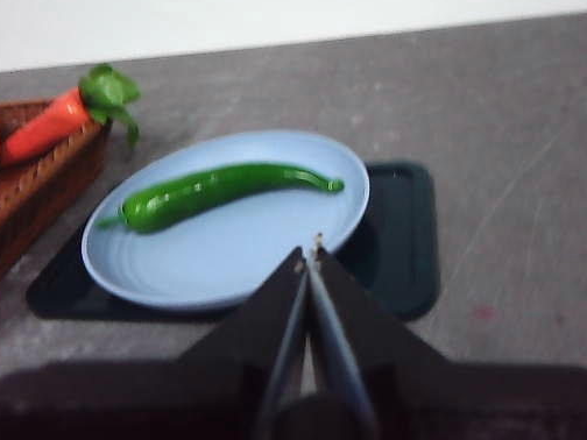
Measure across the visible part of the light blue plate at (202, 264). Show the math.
Actual span ≈ 19.5 cm
Edges: (99, 284), (349, 150)
Span in pixels = √((349 - 99)² + (284 - 150)²) = 284 px
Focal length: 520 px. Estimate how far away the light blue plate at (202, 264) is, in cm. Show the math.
Depth = focal length × actual span / span in pixels = 520 × 19.5 / 284 = 35.7 cm
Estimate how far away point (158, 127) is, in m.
0.578
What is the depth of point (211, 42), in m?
0.784
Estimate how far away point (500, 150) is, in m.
0.425
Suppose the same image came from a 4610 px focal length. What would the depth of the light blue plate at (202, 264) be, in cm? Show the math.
Depth = focal length × actual span / span in pixels = 4610 × 19.5 / 284 = 316.5 cm
